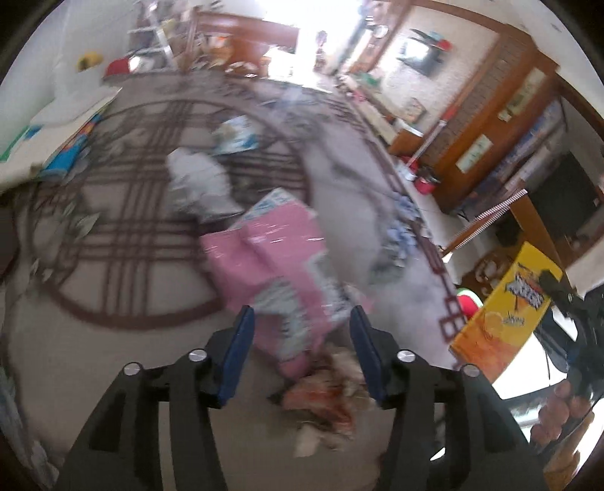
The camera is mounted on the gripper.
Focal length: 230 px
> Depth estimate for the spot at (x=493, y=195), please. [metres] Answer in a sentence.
Relative to the camera, the spot at (x=493, y=195) sits at a depth of 1.806 metres.
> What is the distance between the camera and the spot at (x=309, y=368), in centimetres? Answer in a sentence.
Along the camera's viewing axis, the spot at (x=309, y=368) is 16.8 centimetres out.
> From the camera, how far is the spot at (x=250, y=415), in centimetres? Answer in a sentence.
The camera sees the spot at (x=250, y=415) at a depth of 15.3 centimetres.
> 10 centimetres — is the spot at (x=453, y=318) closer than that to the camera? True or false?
False
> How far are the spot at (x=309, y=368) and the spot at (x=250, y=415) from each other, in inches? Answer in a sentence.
The direct distance between the spot at (x=309, y=368) and the spot at (x=250, y=415) works out to 2.6 inches.
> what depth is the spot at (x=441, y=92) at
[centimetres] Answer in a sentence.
Seen from the camera, the spot at (x=441, y=92) lies at a depth of 185.3 centimetres.
